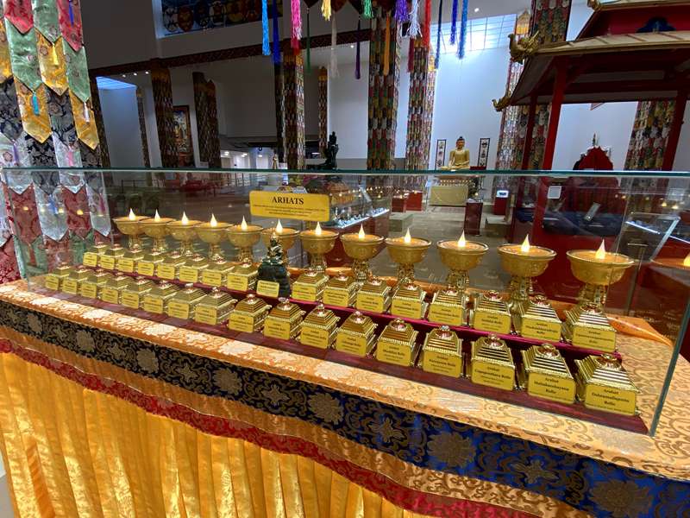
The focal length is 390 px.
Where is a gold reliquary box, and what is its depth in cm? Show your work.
Position in the image: (605, 385)
Opposite edges: (575, 360), (636, 412)
Apparent size = √((636 - 575)² + (412 - 360)²) = 80 px
Physical size ≈ 11.2 cm
Depth = focal length × physical size / apparent size = 390 × 11.2 / 80 = 54.6 cm
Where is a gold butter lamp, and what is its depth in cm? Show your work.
Position in the image: (523, 269)
Opposite edges: (513, 312), (528, 236)
Apparent size = √((528 - 513)² + (312 - 236)²) = 77 px
Physical size ≈ 13.6 cm
Depth = focal length × physical size / apparent size = 390 × 13.6 / 77 = 68.9 cm
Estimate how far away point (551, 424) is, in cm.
52.1
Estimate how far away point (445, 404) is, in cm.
55.4
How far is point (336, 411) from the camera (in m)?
0.627
